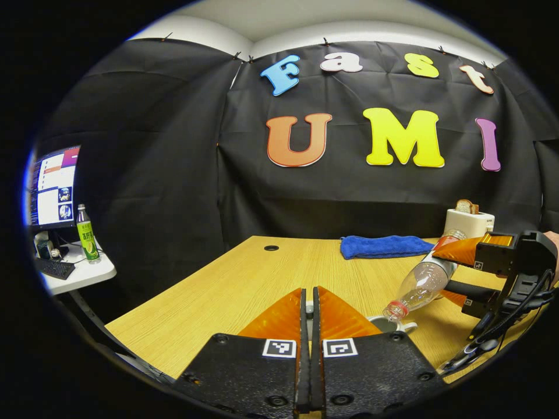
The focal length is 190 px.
### Which is closest to the camera between the surface at 197,135 and the surface at 218,274?
The surface at 218,274.

### what depth is the surface at 423,265 at
17.1 cm.

### What is the distance between the camera and the surface at 307,176?
74.0 cm.

### distance from camera to the surface at 287,284?
38.7 cm.

### How much distance separates the camera from the surface at 275,194?
79.1 cm.

### distance from camera to the surface at 441,162?
50.3 cm.

### Let me check the distance from the surface at 197,135 to the surface at 275,194.
51.4 cm.

